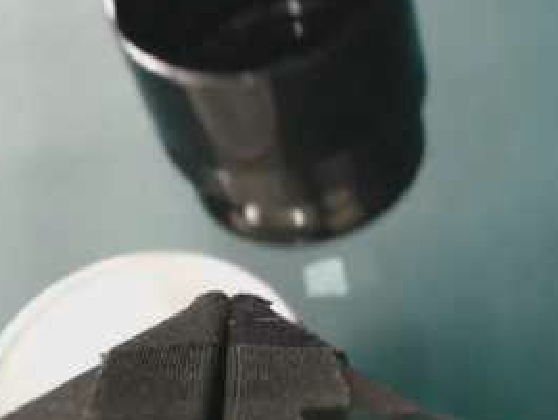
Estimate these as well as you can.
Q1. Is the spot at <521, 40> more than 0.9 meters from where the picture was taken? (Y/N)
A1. N

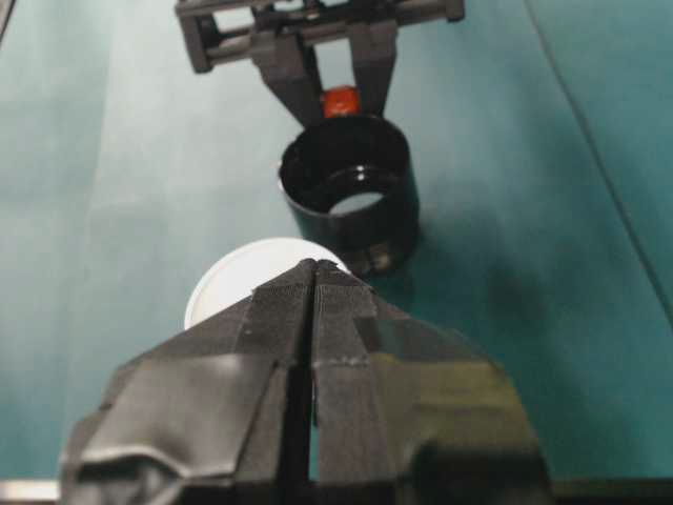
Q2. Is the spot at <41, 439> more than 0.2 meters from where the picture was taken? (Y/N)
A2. Y

